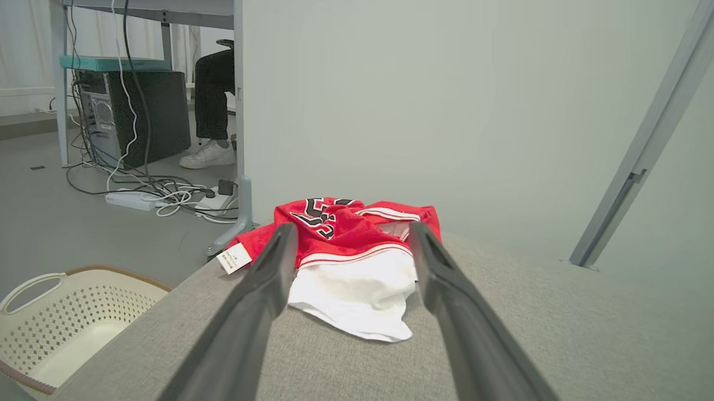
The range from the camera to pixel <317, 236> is 341 millimeters.
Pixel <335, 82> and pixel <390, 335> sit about 654 millimeters from each other.
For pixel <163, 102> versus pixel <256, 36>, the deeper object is pixel <163, 102>.
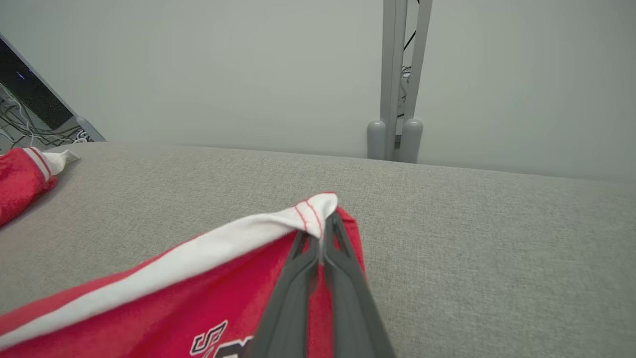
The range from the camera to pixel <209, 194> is 261 millimeters.
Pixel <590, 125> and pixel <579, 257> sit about 396 millimeters from each other.
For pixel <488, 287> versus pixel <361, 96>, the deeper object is pixel <361, 96>.
